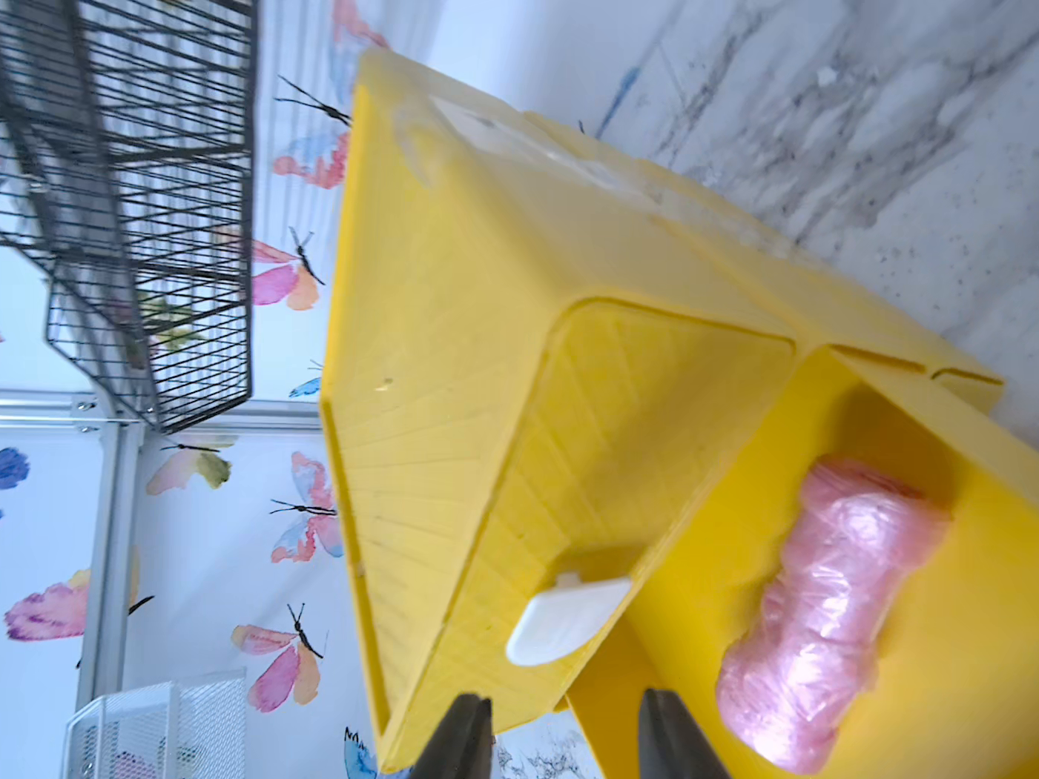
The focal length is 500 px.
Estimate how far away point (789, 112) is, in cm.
29.1
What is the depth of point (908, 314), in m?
0.236
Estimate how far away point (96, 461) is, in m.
0.577
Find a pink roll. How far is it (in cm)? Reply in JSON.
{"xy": [796, 668], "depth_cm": 16.8}
